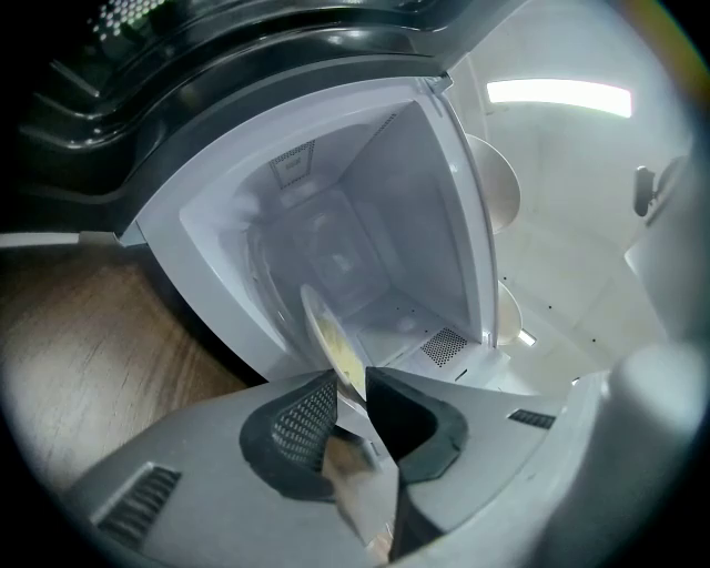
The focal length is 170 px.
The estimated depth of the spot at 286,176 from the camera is 20 centimetres.
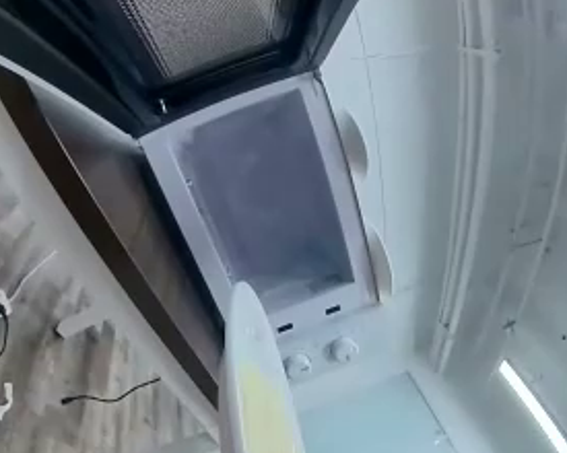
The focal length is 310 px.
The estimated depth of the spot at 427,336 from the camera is 392 centimetres.
